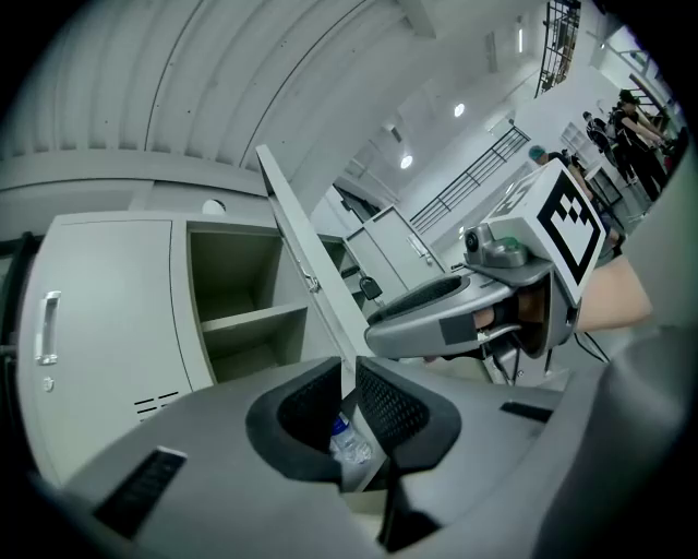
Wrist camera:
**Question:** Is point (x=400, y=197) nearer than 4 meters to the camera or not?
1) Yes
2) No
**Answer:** 2) No

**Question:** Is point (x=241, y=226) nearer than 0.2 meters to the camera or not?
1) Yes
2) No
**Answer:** 2) No

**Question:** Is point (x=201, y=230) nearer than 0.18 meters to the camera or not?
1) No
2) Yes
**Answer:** 1) No

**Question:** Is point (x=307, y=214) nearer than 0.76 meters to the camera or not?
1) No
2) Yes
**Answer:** 1) No

